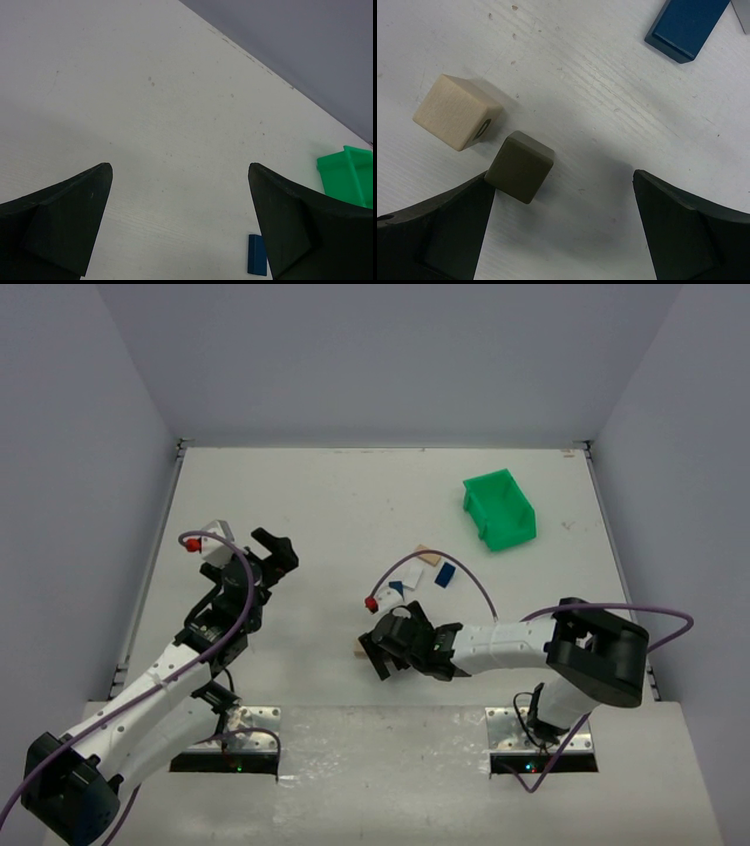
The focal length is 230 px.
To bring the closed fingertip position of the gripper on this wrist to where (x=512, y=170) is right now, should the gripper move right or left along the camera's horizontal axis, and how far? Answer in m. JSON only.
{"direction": "left", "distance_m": 0.028}

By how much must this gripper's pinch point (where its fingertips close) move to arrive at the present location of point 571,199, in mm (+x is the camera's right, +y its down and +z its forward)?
(4, 20, 6)

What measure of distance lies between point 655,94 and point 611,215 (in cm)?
8.6

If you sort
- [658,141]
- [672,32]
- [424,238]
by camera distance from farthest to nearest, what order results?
1. [658,141]
2. [672,32]
3. [424,238]

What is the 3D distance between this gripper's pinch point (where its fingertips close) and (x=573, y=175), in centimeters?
0.7

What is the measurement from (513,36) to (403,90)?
0.076 meters

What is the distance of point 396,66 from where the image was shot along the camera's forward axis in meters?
0.138

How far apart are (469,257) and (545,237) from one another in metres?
0.061

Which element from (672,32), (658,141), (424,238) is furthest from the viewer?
(658,141)

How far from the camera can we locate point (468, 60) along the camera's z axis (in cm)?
13.8

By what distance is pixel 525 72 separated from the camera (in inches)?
5.54

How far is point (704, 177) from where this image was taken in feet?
0.510

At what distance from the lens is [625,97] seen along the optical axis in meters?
0.145

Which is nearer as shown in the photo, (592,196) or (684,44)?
(684,44)

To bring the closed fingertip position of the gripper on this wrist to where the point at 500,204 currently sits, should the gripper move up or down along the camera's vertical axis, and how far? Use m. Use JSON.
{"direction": "down", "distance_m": 0.024}

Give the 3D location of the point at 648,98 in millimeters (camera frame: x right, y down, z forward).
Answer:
(51, -28, 145)

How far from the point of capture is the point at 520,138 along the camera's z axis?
0.423 feet

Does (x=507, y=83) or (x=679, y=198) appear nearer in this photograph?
(x=679, y=198)

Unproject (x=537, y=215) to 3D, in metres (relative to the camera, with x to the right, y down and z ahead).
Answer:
(-0.021, 0.049, 0.157)

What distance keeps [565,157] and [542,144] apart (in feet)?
0.056

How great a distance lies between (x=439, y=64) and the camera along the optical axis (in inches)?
5.44

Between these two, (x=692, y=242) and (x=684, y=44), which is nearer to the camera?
(x=692, y=242)

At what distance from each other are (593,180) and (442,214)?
3.70 inches

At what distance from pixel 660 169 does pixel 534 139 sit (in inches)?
3.39

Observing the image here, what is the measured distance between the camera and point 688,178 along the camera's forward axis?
155 millimetres

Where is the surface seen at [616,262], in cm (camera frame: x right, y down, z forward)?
(3.5, 8.5, 16.4)

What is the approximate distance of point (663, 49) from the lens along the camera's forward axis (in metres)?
0.135
